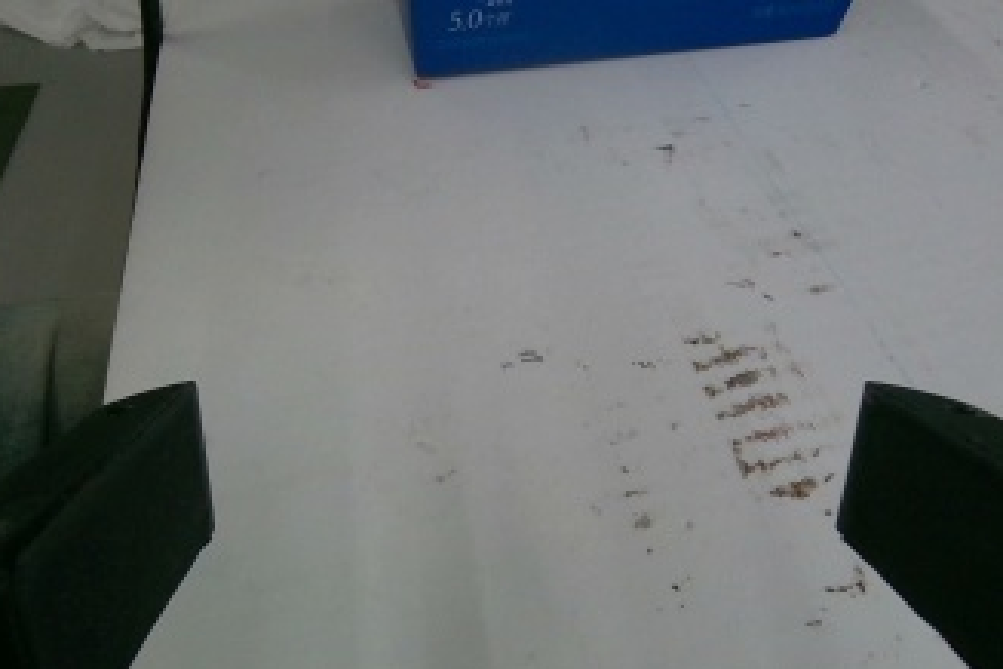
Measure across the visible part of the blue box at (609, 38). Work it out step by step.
Physical span: about 22.2 cm
Edges: (409, 38), (799, 38)
Span in pixels = 799 - 409 = 390 px
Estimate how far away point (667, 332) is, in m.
0.264
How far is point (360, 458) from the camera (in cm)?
23.5
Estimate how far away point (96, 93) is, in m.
1.471
